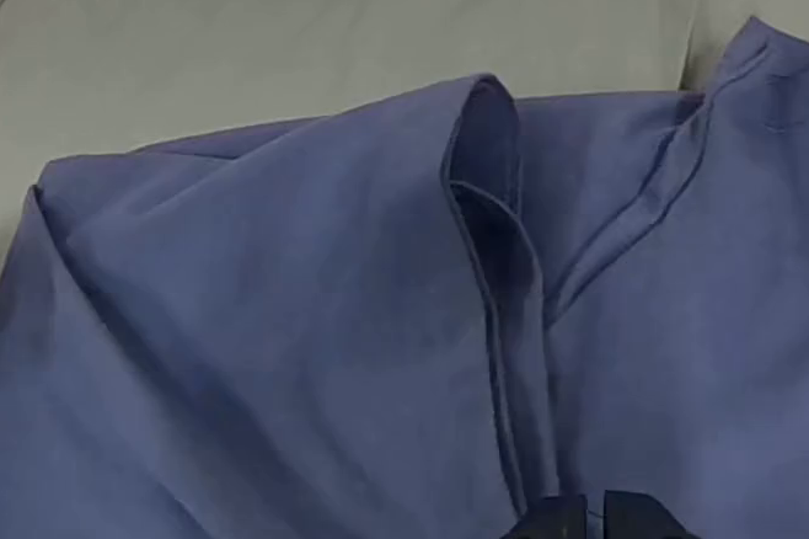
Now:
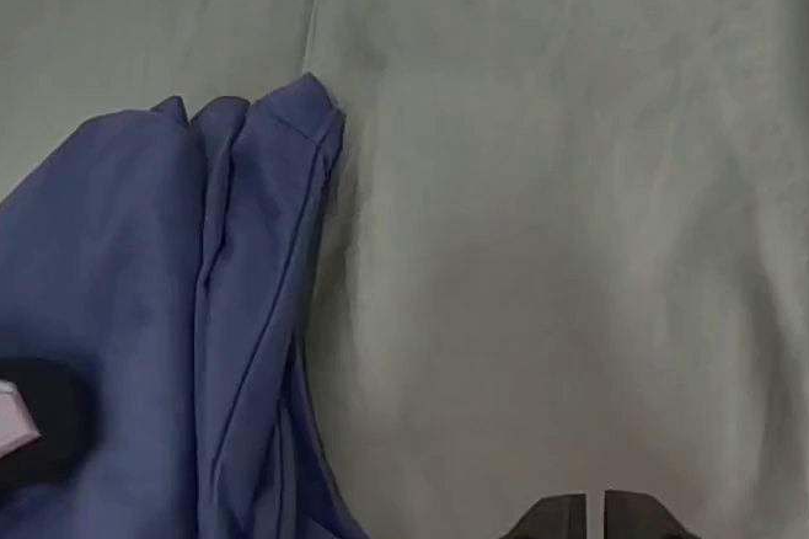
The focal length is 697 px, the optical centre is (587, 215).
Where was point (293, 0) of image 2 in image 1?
out of view
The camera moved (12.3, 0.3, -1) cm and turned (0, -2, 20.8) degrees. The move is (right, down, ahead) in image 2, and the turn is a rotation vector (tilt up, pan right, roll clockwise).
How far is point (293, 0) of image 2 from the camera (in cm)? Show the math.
Same point in image 1: out of view, so can't triangulate
Estimated depth ≈ 27.0 cm
